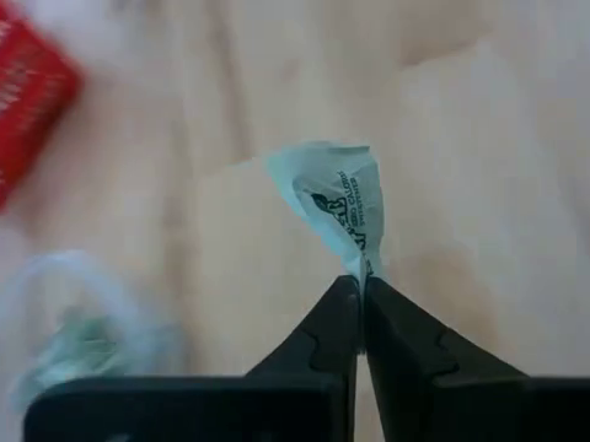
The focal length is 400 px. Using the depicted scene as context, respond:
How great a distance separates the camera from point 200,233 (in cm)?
22.3

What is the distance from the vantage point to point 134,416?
37 mm

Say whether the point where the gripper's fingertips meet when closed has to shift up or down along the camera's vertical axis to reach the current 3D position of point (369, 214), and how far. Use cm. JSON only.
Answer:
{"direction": "up", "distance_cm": 2.2}

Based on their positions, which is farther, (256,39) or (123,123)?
(123,123)

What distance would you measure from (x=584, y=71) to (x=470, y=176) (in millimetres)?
66

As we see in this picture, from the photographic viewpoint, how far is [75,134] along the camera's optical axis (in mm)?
285

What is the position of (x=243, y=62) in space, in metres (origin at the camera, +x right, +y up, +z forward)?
(-0.030, 0.095, 0.242)

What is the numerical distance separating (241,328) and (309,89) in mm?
132

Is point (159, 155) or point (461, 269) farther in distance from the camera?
point (159, 155)

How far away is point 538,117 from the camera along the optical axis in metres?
0.17

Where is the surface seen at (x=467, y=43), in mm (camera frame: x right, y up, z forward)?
(85, 87, 188)

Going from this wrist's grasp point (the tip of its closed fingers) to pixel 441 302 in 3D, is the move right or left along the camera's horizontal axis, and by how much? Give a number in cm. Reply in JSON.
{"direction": "right", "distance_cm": 4.4}

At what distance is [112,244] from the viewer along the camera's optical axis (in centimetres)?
24.7

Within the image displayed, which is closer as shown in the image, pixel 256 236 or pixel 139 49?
pixel 256 236

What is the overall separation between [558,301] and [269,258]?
0.13 meters

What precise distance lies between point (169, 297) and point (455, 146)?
16.7 centimetres

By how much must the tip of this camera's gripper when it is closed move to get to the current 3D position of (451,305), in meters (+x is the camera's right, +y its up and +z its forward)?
(0.048, -0.015, 0.055)

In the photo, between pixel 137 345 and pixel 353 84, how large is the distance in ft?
0.60

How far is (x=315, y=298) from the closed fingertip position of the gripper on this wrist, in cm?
8.2

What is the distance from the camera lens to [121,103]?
275 millimetres

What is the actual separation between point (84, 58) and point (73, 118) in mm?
49

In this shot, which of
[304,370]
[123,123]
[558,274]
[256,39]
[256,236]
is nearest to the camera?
[304,370]

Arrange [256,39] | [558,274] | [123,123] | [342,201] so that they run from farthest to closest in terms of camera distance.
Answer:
[123,123] → [256,39] → [558,274] → [342,201]

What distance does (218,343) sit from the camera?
0.664 ft

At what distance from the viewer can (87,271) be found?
24.9 cm

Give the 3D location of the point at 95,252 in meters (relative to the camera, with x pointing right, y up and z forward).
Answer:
(-0.121, -0.019, 0.251)

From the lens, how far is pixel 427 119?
18.7 centimetres
